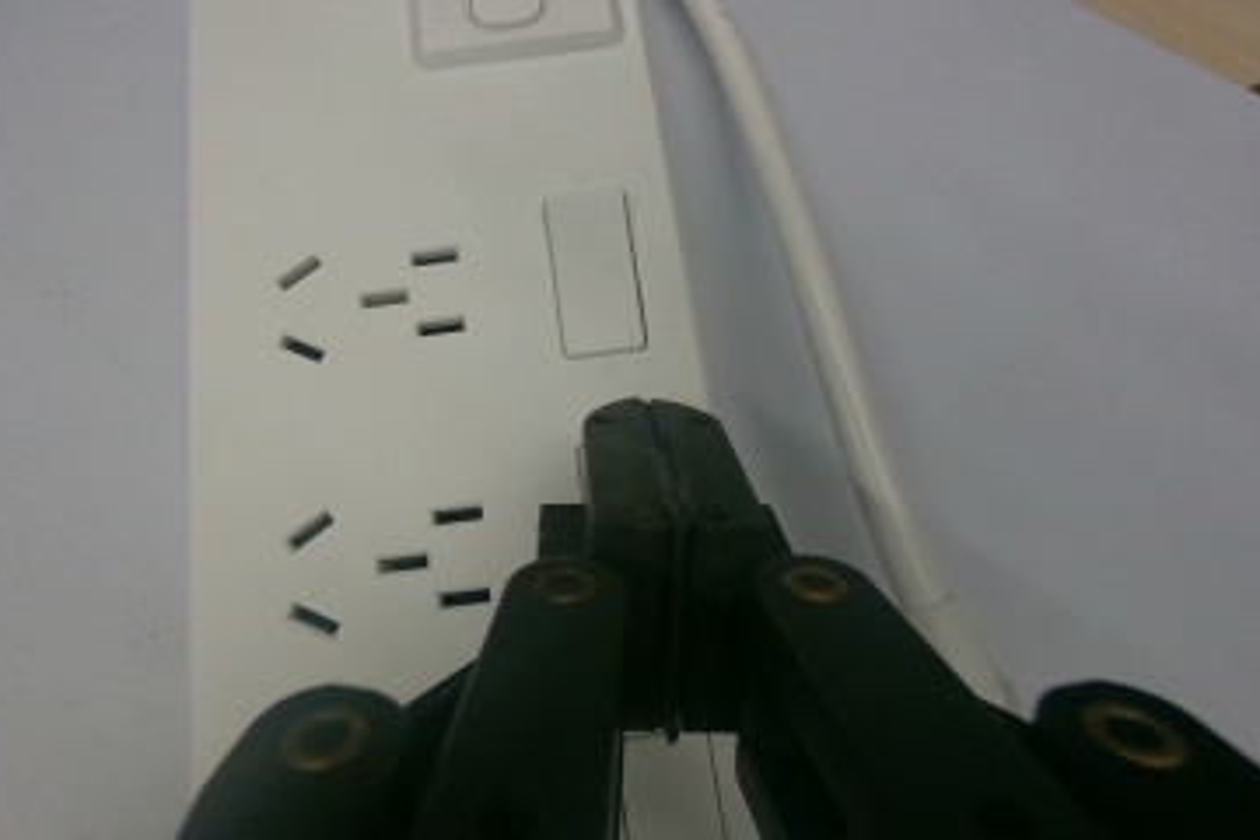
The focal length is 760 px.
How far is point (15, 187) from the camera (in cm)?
16.6
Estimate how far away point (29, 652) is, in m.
0.139
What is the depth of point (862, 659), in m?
0.061
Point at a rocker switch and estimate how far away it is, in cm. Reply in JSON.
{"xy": [593, 274], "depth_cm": 12.6}
